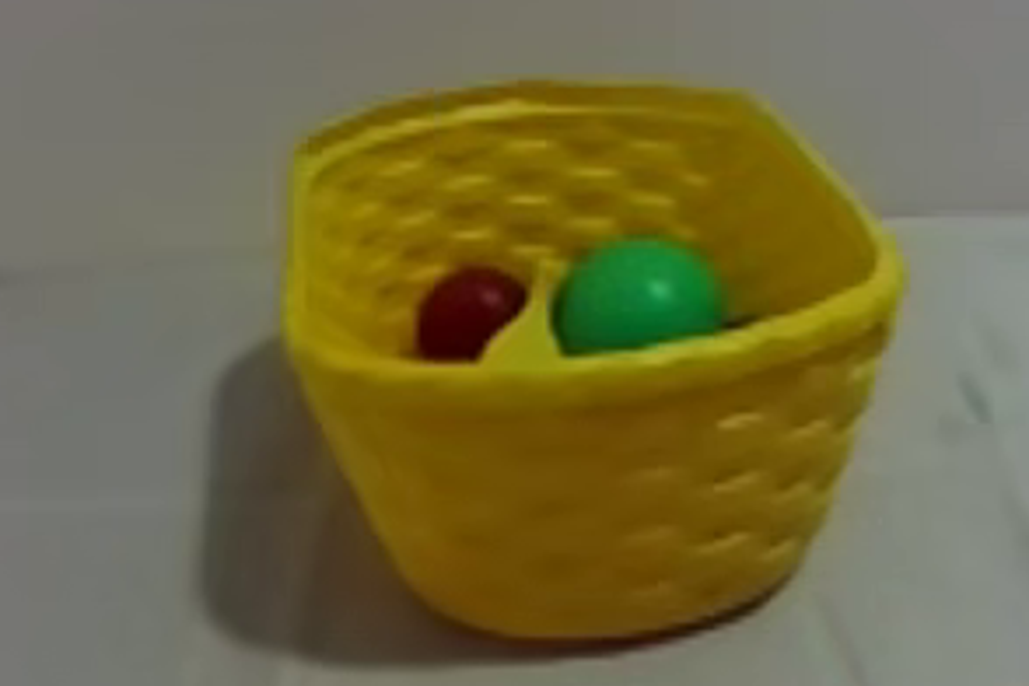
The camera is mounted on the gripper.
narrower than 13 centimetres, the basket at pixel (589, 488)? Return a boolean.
False

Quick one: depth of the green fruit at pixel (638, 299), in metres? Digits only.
0.485

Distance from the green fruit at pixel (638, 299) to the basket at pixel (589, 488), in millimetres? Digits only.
138

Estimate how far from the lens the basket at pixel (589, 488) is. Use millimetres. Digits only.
368

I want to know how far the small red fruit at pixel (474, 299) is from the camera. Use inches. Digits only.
19.9

